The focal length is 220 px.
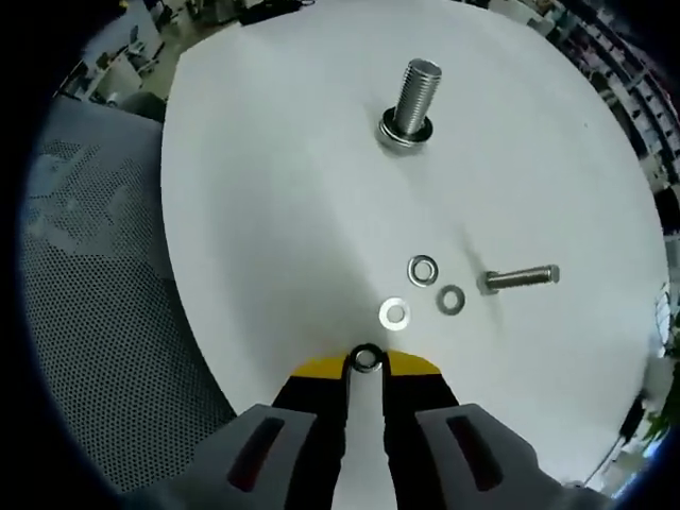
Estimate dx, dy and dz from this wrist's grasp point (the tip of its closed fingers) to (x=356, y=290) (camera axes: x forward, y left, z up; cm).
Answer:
(0.2, 1.1, 3.5)

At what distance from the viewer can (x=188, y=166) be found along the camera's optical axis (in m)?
0.141

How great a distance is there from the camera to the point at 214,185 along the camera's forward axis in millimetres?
138

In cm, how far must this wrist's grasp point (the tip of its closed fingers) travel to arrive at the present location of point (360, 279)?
4.2

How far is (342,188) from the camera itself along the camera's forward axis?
139 millimetres

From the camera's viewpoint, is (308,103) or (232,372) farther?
(308,103)

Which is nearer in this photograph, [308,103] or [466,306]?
[466,306]

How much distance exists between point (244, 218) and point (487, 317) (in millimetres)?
174

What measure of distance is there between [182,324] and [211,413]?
0.239 ft

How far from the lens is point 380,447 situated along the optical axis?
111mm

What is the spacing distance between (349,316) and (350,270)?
1.05 inches

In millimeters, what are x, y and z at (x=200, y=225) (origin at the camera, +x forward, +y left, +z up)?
(133, 112, 21)

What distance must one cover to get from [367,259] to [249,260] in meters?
0.074

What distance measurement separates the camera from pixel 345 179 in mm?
140

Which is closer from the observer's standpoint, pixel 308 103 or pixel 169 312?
pixel 169 312

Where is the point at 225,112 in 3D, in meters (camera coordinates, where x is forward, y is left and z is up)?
(0.150, 0.121, 0.132)

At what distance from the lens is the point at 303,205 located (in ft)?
0.448

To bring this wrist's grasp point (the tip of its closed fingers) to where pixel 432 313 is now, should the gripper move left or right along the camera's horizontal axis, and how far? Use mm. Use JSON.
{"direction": "right", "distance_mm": 35}

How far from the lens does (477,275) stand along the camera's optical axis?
13.3 centimetres

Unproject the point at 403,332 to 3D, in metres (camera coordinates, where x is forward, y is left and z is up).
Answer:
(0.126, -0.028, -0.046)

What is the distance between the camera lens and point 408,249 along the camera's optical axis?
0.134 meters

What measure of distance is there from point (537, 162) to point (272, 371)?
284 mm

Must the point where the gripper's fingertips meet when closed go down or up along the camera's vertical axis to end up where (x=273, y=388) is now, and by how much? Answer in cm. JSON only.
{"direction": "down", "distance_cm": 2.9}

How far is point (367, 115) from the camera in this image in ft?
0.493
